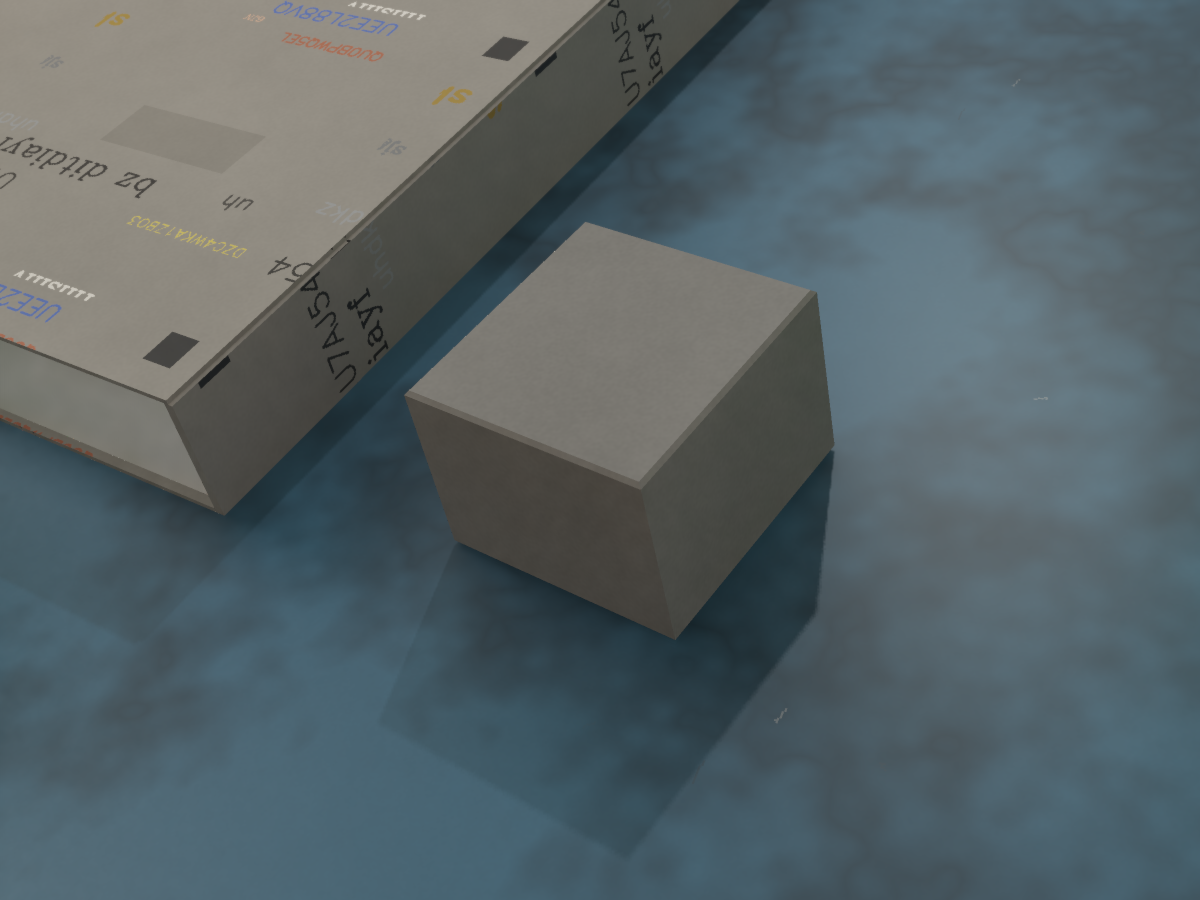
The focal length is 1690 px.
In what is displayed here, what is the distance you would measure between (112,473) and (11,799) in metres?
0.07

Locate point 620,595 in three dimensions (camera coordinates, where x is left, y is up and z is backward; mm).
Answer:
(-3, -22, -261)

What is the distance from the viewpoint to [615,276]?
0.27 metres

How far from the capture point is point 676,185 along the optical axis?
1.138 feet

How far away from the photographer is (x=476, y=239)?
338 millimetres

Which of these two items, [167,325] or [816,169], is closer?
[167,325]

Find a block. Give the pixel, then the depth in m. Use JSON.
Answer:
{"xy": [628, 422], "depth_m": 0.247}

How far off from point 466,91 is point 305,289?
60 mm

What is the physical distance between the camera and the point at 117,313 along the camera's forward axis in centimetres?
30.2

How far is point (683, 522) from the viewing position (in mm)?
250

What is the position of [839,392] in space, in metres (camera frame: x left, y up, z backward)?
(-0.042, 0.010, -0.294)

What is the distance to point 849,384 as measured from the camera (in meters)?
0.29

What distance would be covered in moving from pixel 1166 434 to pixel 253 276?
0.16 m

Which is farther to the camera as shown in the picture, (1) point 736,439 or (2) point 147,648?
(2) point 147,648

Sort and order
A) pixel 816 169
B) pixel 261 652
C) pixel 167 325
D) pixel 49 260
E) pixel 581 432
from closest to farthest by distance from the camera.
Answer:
pixel 581 432 < pixel 261 652 < pixel 167 325 < pixel 49 260 < pixel 816 169

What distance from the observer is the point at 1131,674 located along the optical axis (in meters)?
0.24

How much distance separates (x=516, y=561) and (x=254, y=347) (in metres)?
0.06

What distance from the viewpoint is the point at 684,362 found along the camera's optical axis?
0.25m
